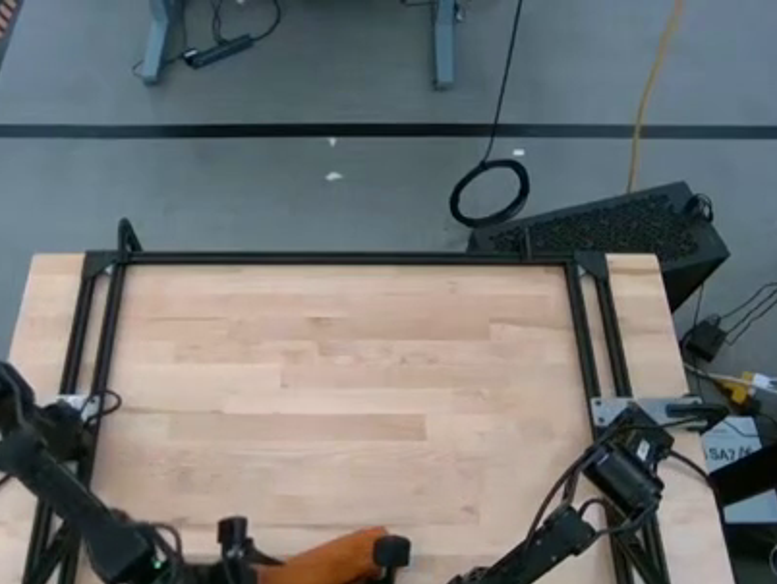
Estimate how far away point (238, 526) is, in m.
0.831
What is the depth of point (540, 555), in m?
0.694
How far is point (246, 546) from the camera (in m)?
0.845
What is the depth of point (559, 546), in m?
0.677
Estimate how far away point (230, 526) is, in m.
0.833
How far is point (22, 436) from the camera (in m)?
0.645
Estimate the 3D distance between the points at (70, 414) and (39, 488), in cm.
28.2
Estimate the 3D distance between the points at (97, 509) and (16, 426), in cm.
13.0
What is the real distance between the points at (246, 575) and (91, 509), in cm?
20.3
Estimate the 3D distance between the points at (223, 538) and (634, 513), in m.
0.517
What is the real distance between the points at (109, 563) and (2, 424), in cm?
21.8
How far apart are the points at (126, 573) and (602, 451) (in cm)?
56.6
